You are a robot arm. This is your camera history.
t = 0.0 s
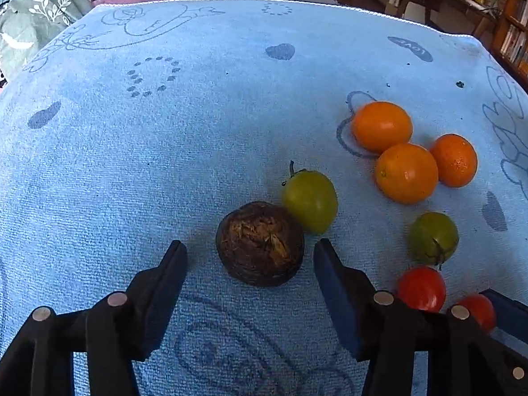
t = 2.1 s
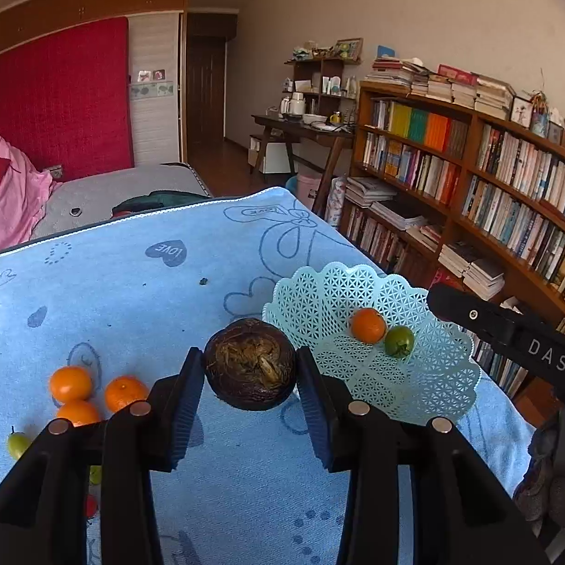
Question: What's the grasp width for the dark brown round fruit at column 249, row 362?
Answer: 1.5 inches

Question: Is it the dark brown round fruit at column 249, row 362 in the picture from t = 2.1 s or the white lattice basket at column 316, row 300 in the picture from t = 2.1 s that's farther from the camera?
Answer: the white lattice basket

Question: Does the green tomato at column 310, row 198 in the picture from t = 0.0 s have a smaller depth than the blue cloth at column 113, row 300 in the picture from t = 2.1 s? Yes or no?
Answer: yes

